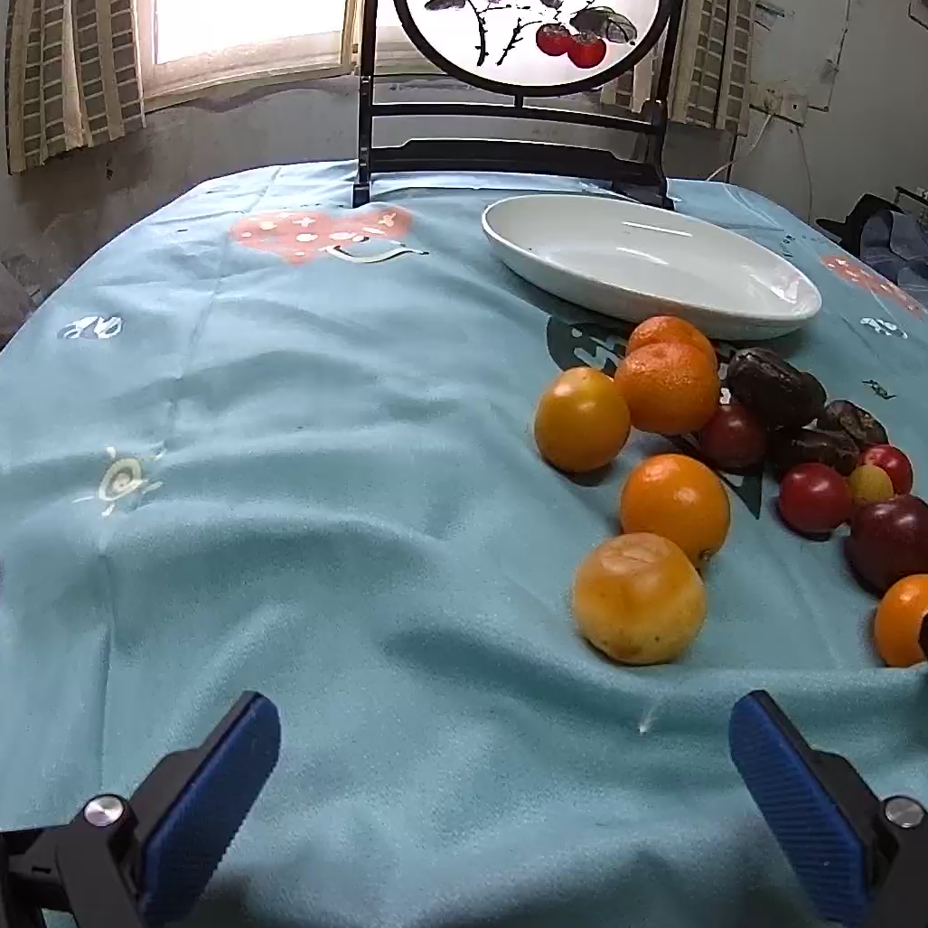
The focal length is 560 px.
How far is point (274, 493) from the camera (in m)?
0.192
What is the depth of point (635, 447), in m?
0.231
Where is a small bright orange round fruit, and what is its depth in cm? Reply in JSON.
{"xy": [580, 426], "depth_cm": 19.9}
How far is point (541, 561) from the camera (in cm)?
18.2
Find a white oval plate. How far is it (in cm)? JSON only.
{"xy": [620, 258], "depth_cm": 39.3}
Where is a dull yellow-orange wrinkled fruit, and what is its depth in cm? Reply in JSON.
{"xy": [640, 604], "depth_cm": 14.1}
